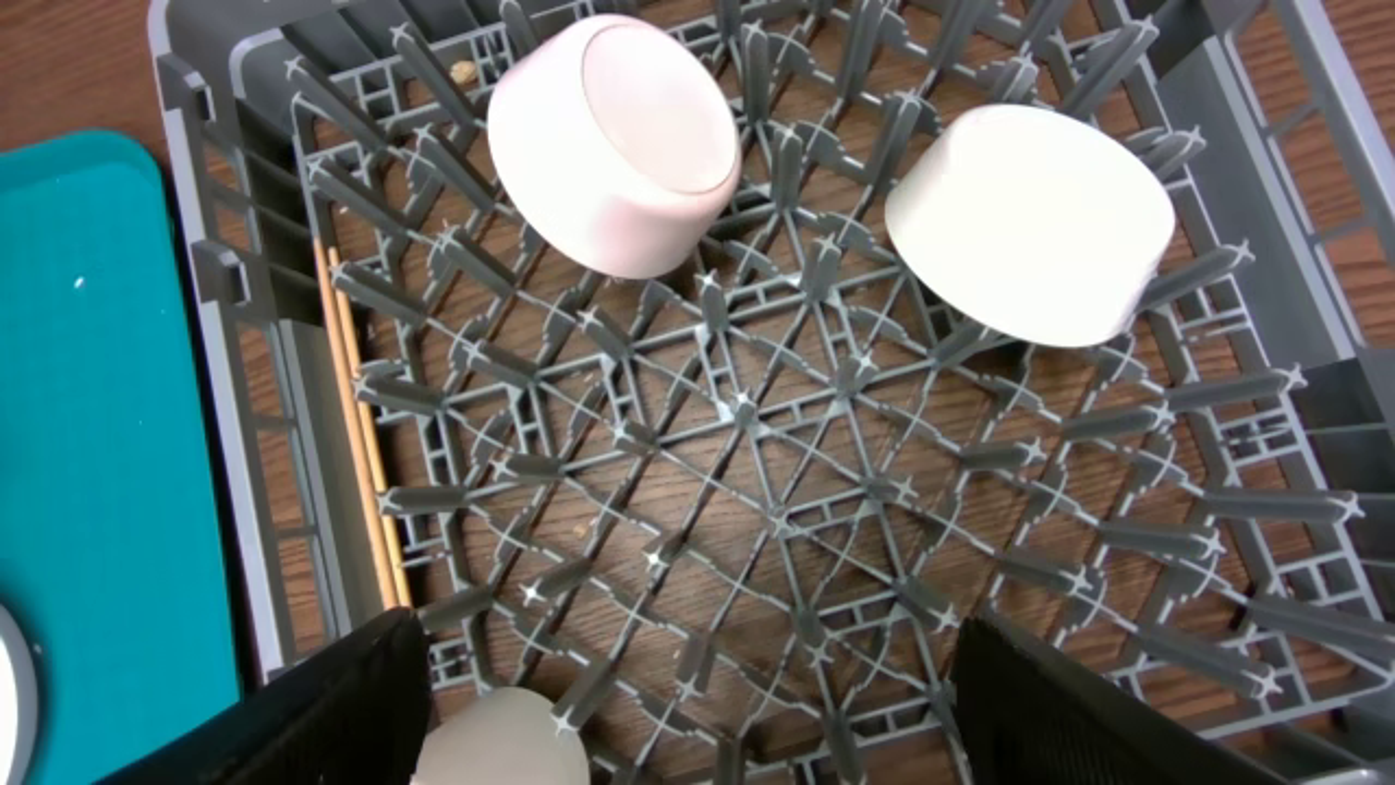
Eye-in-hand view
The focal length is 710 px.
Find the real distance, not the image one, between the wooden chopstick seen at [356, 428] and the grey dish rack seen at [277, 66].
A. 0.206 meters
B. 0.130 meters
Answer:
A.
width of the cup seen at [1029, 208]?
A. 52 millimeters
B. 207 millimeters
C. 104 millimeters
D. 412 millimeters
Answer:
C.
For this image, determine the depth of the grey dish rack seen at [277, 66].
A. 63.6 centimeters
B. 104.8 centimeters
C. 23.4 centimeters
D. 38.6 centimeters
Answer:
D.
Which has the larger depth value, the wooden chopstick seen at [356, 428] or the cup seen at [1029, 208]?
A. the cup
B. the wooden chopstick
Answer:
B.
